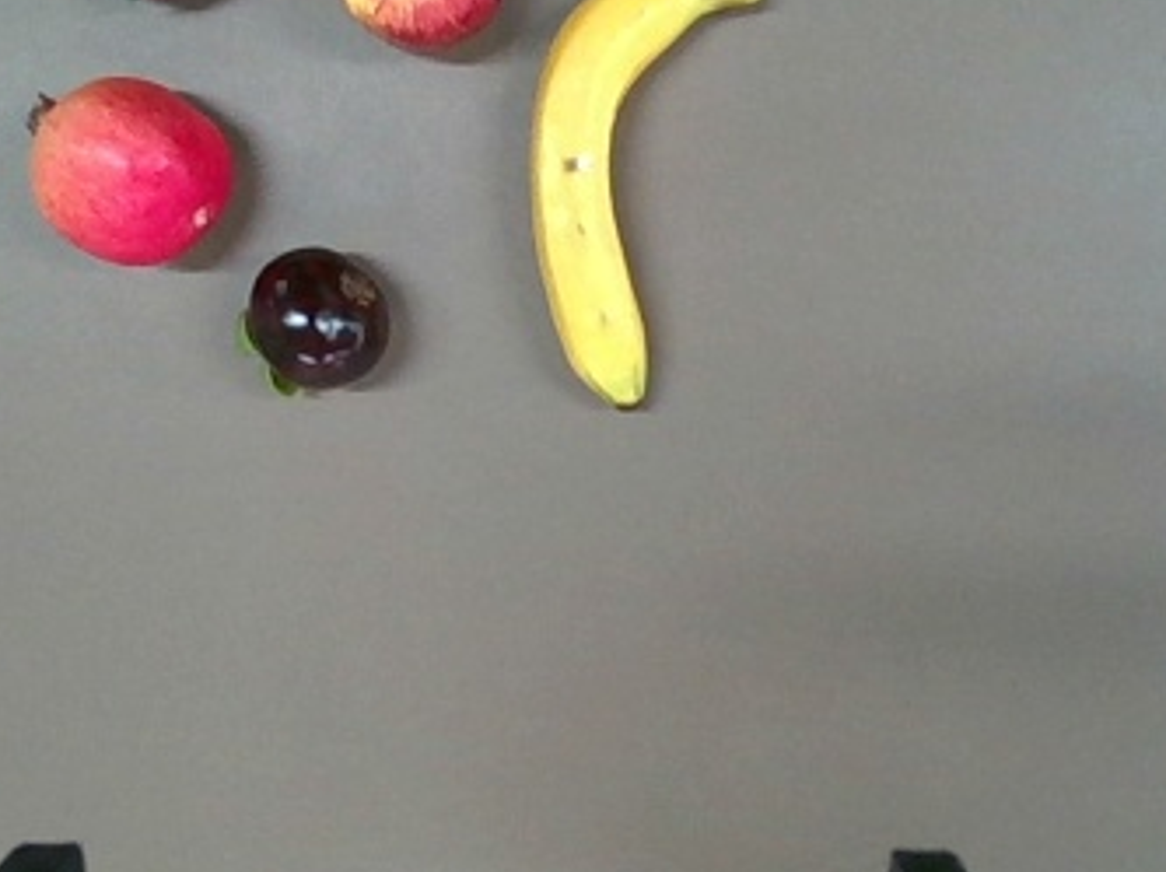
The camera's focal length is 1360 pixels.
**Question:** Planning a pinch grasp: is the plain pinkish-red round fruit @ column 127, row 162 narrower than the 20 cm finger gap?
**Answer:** yep

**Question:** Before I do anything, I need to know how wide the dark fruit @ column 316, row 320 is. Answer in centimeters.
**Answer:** Best guess: 6.0 cm.

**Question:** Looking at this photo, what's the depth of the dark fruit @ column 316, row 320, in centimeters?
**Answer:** Close to 56.4 cm.

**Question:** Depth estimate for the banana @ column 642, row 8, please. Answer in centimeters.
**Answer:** It's 55.7 cm away.

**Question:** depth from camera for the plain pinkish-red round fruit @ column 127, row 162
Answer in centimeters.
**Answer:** Approximately 54.2 cm.

